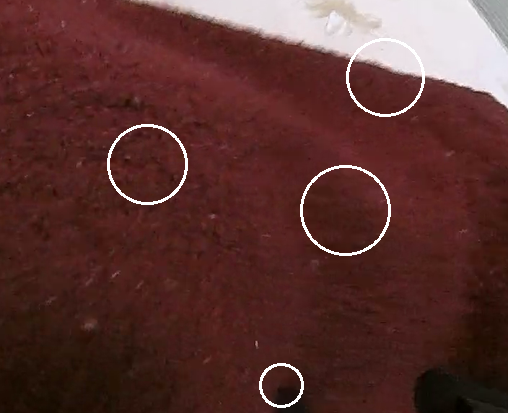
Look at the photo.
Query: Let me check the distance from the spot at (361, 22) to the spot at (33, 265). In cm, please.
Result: 29.5 centimetres
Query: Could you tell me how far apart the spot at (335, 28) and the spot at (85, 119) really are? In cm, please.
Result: 22.4 centimetres
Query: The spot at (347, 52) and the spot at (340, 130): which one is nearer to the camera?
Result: the spot at (340, 130)
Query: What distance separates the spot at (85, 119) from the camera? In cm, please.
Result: 9.0 centimetres
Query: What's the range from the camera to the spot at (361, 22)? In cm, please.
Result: 29.9 centimetres
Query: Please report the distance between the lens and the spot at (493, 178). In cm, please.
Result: 17.2 centimetres
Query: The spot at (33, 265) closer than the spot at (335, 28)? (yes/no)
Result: yes
